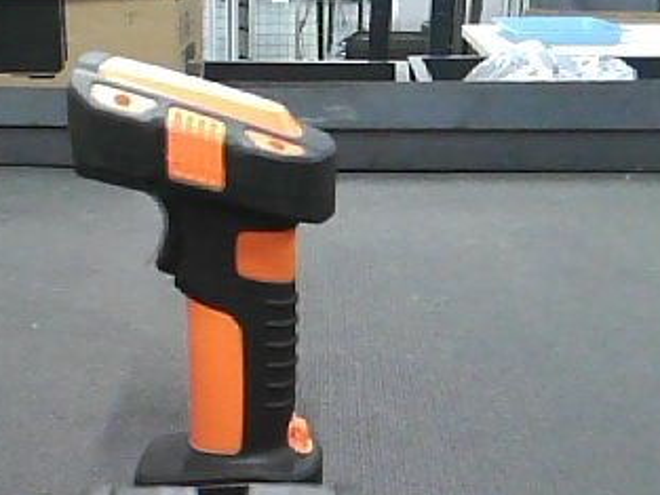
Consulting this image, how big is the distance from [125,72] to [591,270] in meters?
0.440

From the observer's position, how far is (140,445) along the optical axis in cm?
48.2

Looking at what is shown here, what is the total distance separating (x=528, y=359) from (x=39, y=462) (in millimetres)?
273

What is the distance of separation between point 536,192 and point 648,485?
495 mm

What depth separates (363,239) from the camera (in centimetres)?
79.3

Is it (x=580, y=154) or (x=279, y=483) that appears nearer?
(x=279, y=483)

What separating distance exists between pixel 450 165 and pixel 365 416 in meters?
0.512

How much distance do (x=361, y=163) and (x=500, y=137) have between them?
12.8 cm

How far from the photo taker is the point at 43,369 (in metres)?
0.558

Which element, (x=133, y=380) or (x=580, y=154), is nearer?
(x=133, y=380)

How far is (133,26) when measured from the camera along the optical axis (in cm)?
100.7

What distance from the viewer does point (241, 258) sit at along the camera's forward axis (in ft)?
1.288

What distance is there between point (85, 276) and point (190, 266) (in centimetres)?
32.8

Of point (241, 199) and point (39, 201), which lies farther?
point (39, 201)

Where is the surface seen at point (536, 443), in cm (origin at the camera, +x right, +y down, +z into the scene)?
(9.5, 9.1, 49.5)

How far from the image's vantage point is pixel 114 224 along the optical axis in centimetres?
82.0

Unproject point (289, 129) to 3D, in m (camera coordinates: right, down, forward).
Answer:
(-0.015, -0.043, 0.382)

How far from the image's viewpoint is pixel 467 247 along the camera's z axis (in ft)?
2.561

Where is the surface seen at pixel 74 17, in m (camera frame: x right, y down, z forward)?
(-0.247, -0.223, 1.001)

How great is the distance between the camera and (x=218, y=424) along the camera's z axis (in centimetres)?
41.3

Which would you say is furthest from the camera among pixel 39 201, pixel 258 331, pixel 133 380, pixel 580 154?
pixel 580 154

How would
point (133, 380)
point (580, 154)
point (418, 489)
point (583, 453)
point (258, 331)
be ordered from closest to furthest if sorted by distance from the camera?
1. point (258, 331)
2. point (418, 489)
3. point (583, 453)
4. point (133, 380)
5. point (580, 154)

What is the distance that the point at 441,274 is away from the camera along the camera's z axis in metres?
0.720
